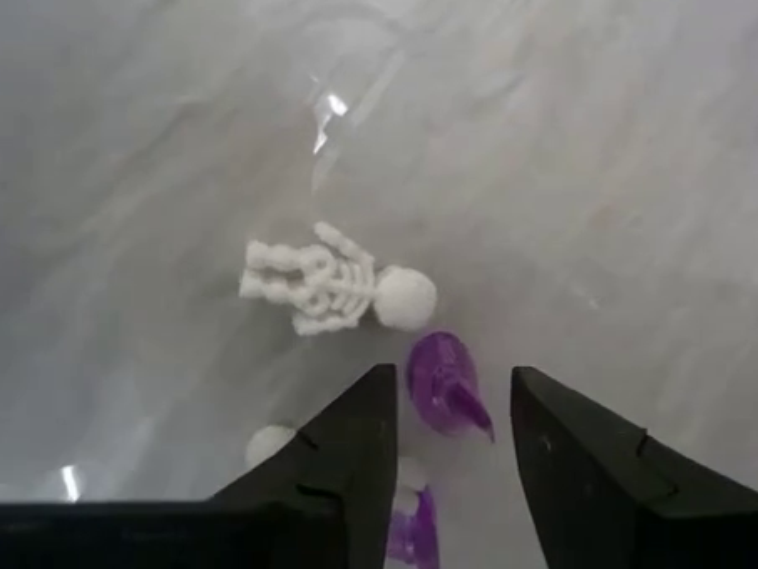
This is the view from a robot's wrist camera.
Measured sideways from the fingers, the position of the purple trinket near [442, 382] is 0.1 in to the left.
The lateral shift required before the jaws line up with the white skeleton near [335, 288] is 0.9 in to the left.
